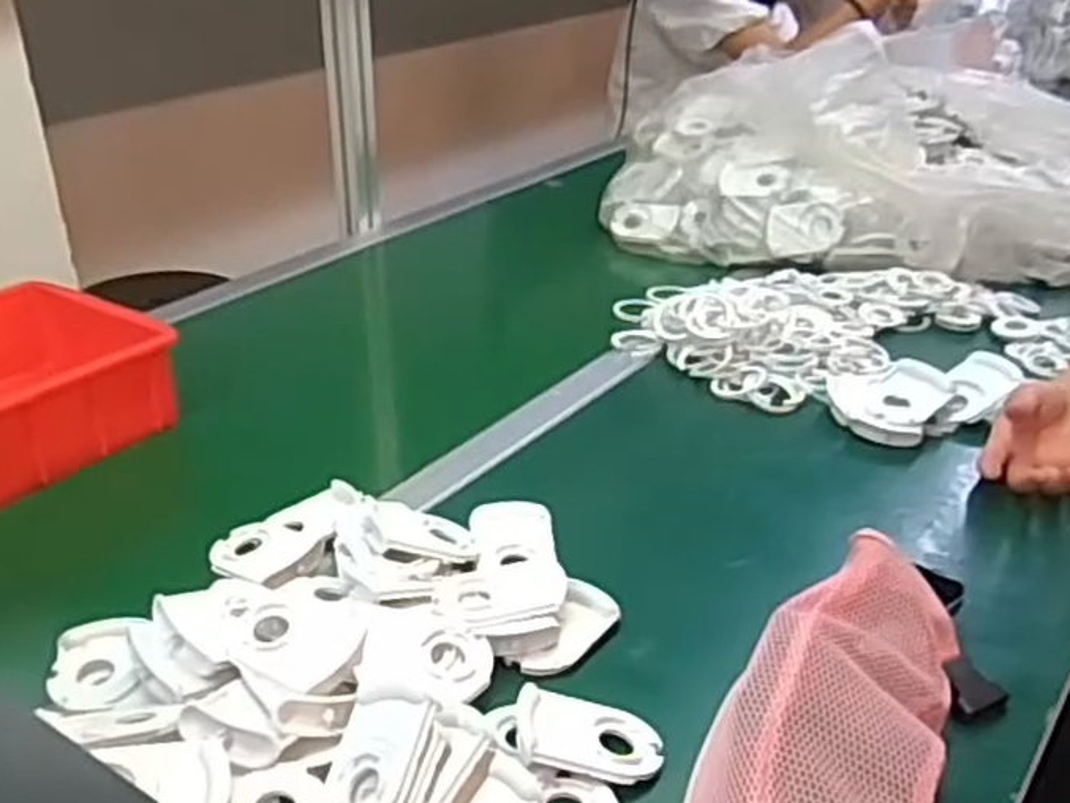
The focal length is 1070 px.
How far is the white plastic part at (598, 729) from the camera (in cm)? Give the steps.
Edge pixels: (515, 720), (664, 763)
Physical size ≈ 8.8 cm
Size in the image = √((664 − 515)² + (763 − 720)²) = 155 px
Distance from the camera = focal length × physical size ÷ size in the image = 1070 × 8.8 ÷ 155 = 60.7 cm
